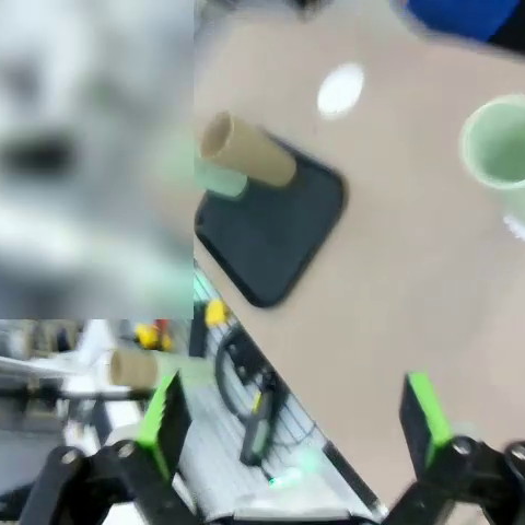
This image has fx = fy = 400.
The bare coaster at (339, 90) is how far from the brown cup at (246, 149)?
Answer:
0.215 m
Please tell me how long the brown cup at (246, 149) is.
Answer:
0.170 m
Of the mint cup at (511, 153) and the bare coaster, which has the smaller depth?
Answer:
The mint cup
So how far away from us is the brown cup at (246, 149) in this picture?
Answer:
0.578 m
